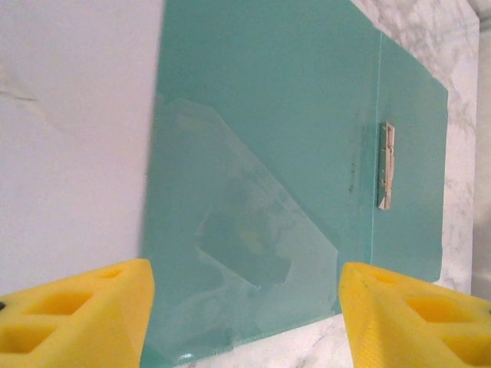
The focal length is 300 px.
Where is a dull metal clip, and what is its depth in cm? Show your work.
Location: (385, 165)
Edges: (384, 209), (387, 123)
Span in pixels = √((387 − 384)² + (209 − 123)²) = 86 px
Physical span ≈ 9.9 cm
Distance = focal length × physical span ÷ span in pixels = 300 × 9.9 ÷ 86 = 34.5 cm
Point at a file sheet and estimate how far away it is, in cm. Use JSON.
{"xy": [245, 238], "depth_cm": 21.7}
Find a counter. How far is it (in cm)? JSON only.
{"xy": [469, 100], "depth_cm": 57.0}
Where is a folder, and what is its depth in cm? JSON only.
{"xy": [261, 114], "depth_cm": 22.6}
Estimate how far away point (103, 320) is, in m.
0.065
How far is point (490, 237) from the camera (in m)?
0.613
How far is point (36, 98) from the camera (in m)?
0.138
